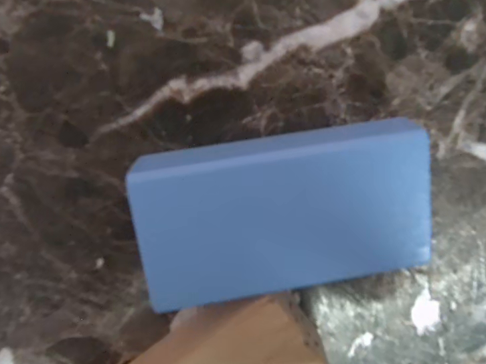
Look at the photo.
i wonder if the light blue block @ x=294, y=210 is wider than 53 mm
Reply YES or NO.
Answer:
NO
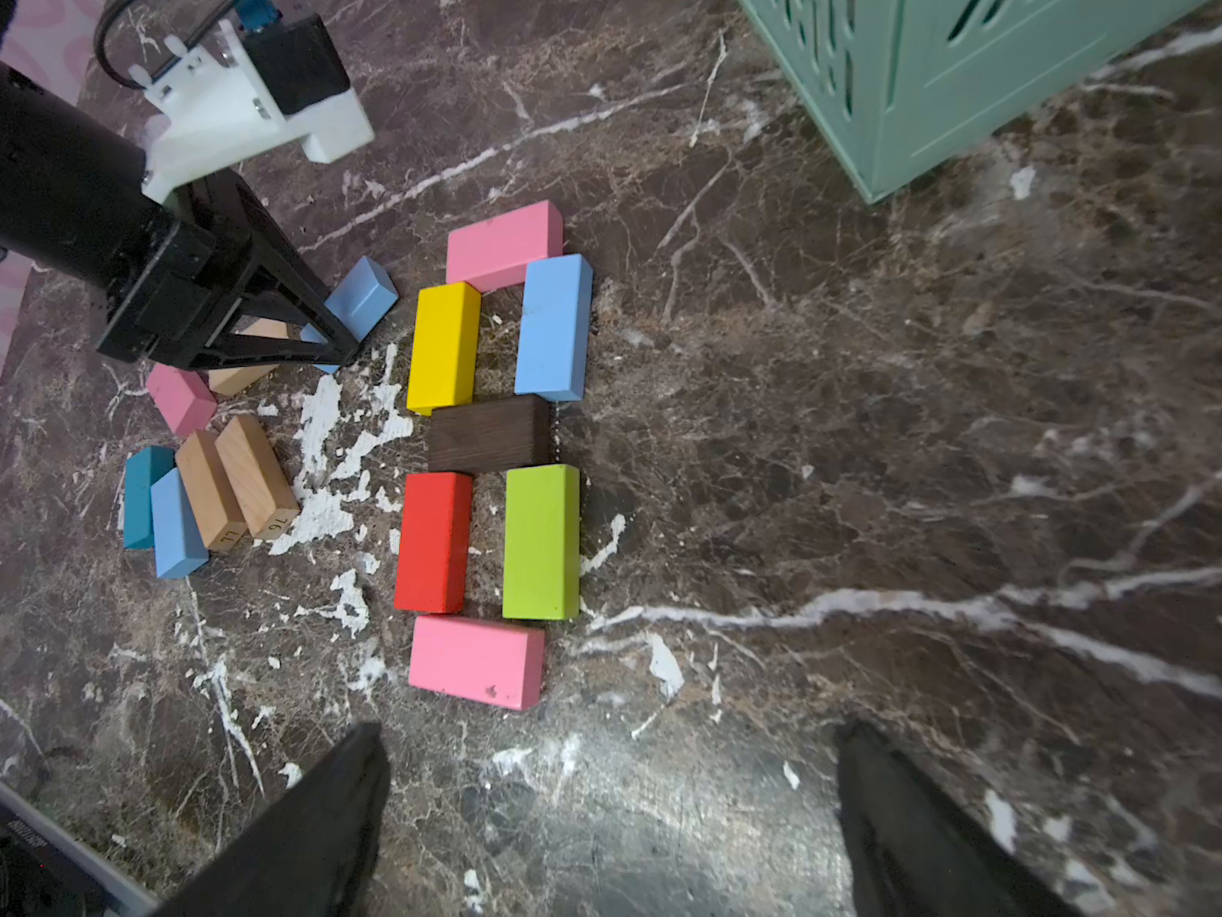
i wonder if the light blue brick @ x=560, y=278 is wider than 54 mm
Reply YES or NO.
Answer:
NO
